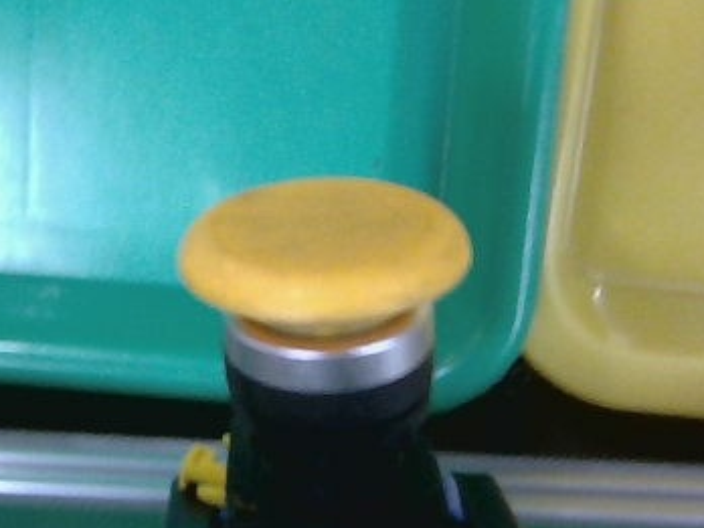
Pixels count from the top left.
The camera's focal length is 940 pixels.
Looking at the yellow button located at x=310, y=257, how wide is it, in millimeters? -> 43 millimeters.
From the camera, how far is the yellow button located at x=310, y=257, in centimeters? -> 13.1 centimeters.
